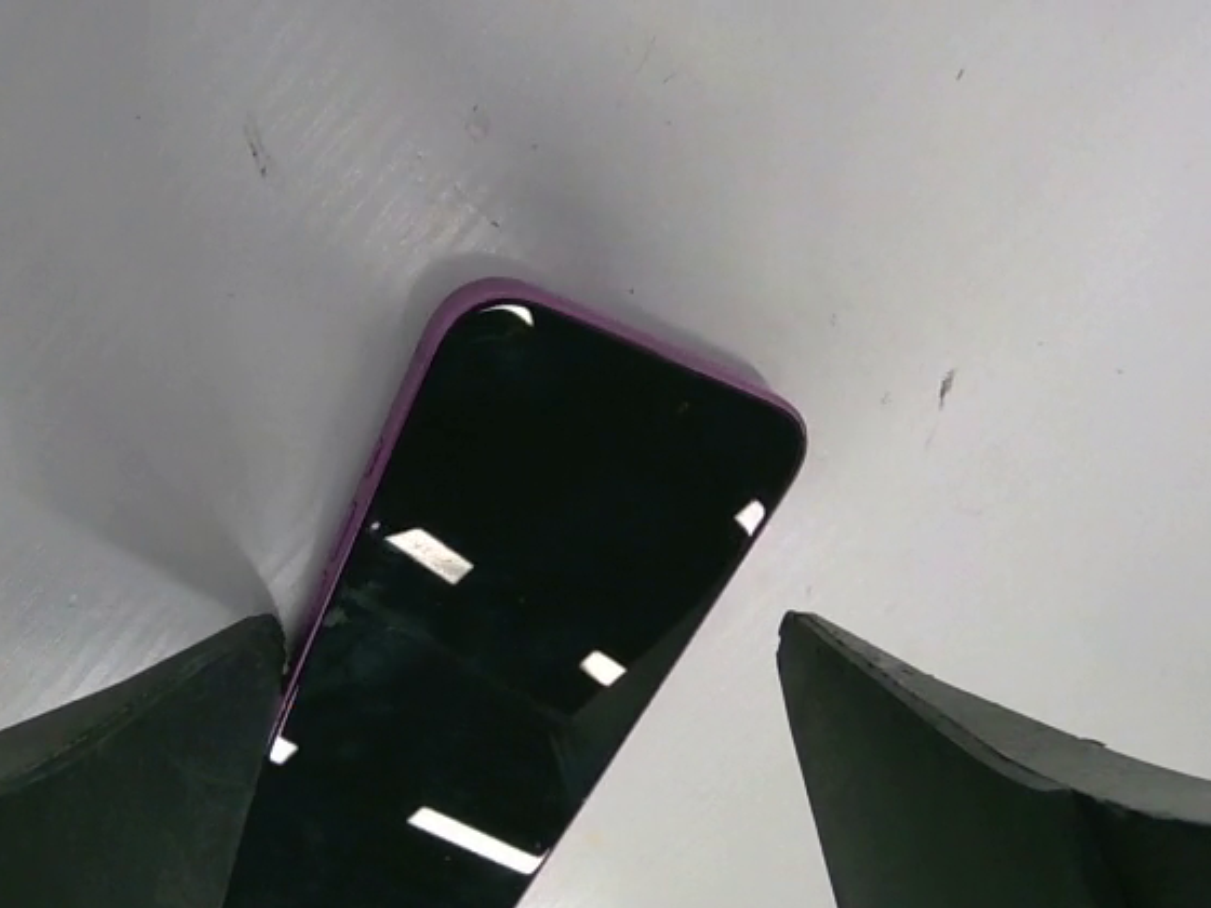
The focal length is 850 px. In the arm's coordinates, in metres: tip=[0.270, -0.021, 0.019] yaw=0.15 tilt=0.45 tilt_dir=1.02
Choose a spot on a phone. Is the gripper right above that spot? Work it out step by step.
Phone: at (530, 628)
Spot straight below the gripper: (520, 621)
Offset right in the picture ≈ 0.002 m
Offset up in the picture ≈ -0.002 m
Picture right, in the arm's axes = (cos(yaw), sin(yaw)) = (cos(0.15), sin(0.15)) = (0.989, 0.149)
Picture up, in the arm's axes = (-sin(yaw), cos(yaw)) = (-0.149, 0.989)
Move = offset right · picture right + offset up · picture up = 0.002 · (0.989, 0.149) + (-0.002) · (-0.149, 0.989) = (0.002, -0.002) m
New position = tip + move = (0.270, -0.021) + (0.002, -0.002) = (0.272, -0.023) m
Distance to move = √(0.002² + (-0.002)²) = 0.003 m
Lined up (within 0.02 m)? 0.003 < 0.02, so yes
